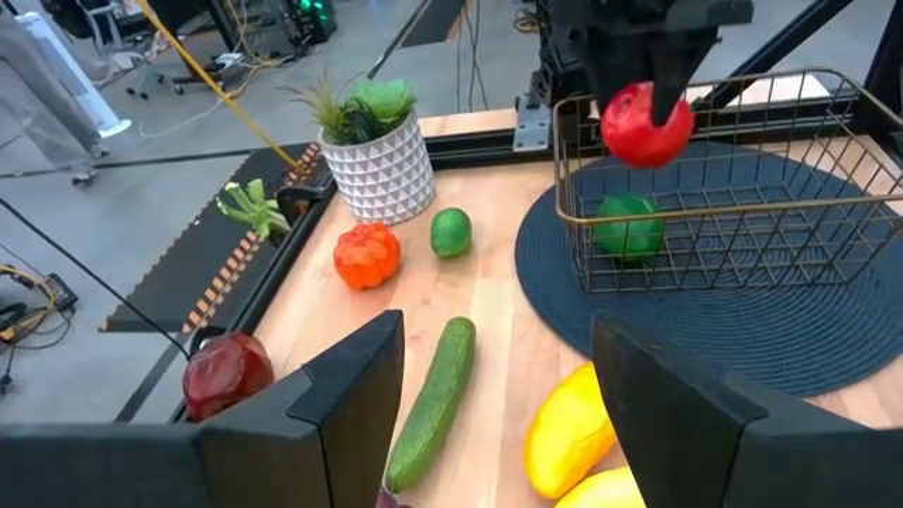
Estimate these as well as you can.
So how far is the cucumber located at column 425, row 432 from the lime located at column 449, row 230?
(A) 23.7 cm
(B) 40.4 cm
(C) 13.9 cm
A

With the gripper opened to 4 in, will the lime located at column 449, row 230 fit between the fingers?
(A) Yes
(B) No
A

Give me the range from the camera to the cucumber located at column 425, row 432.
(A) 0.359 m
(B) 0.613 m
A

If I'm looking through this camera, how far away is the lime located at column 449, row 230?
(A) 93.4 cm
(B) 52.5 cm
B

